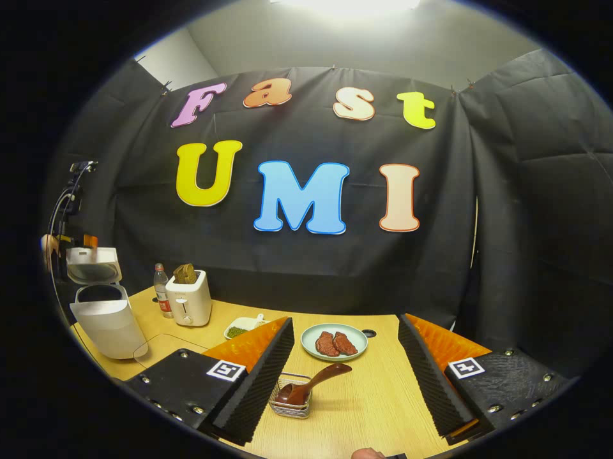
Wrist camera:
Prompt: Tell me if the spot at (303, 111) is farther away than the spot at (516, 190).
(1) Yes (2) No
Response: 1

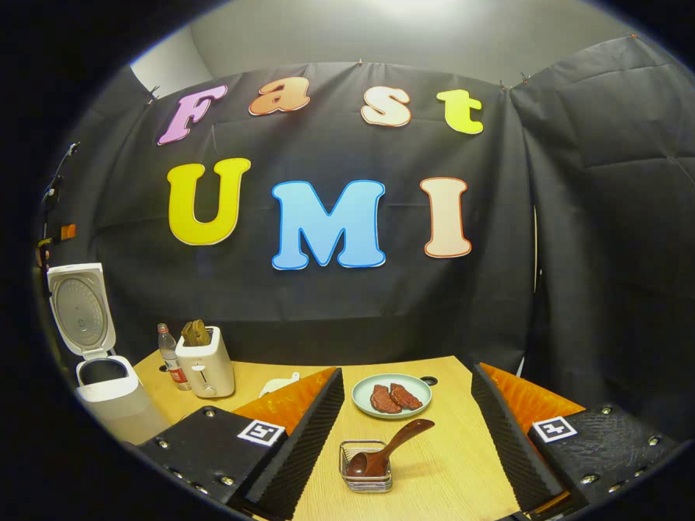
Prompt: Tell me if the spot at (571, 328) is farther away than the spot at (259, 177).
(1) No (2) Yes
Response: 1

